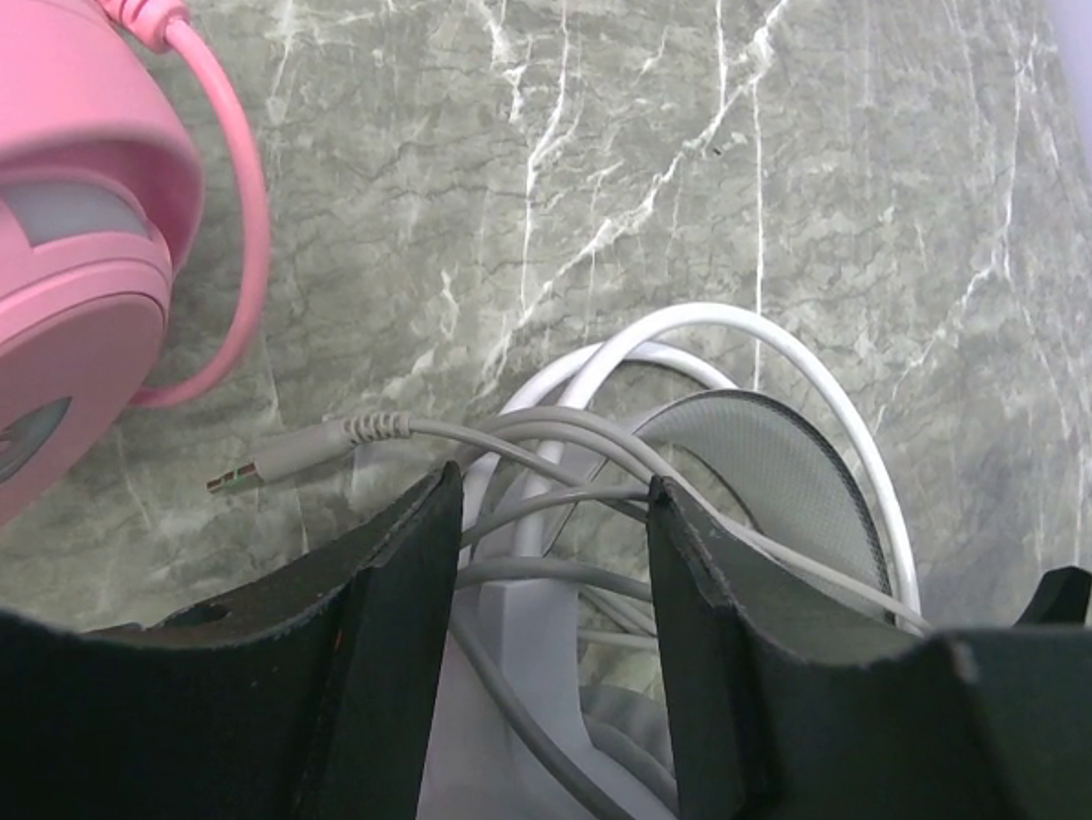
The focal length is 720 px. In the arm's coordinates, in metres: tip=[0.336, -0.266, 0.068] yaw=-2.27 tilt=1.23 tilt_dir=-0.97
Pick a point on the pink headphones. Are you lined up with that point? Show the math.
Pink headphones: at (99, 161)
Going straight down, the gripper lands at: (541, 491)
Error right in the picture ≈ -0.086 m
Error up in the picture ≈ 0.029 m
Picture right, in the arm's axes = (cos(yaw), sin(yaw)) = (cos(-2.27), sin(-2.27)) = (-0.644, -0.765)
Picture up, in the arm's axes = (-sin(yaw), cos(yaw)) = (0.765, -0.644)
Move = error right × picture right + error up × picture up = -0.086 × (-0.644, -0.765) + 0.029 × (0.765, -0.644) = (0.078, 0.047) m
New position = tip + move = (0.336, -0.266) + (0.078, 0.047) = (0.414, -0.219) m
Length of the move = √(0.078² + 0.047²) = 0.091 m
Lined up (within 0.02 m)? 0.091 ≥ 0.02, so no
